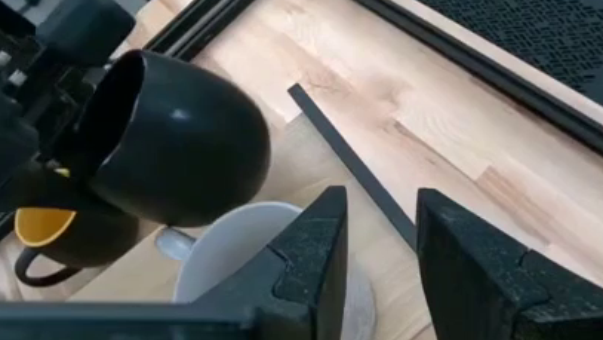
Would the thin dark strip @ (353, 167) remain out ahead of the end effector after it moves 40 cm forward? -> no
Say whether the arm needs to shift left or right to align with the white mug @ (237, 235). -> Pretty sure it's left.
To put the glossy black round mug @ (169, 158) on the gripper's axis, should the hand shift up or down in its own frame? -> Move down.
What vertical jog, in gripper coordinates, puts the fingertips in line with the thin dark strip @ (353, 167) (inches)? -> It's 4 in down.
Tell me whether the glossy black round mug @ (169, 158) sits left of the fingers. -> yes
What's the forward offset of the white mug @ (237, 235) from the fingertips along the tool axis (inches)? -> I'd say 6 in.
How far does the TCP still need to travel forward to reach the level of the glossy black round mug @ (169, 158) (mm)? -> 147 mm forward.
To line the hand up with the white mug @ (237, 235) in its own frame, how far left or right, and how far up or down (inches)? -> Move 3 in left and 4 in down.
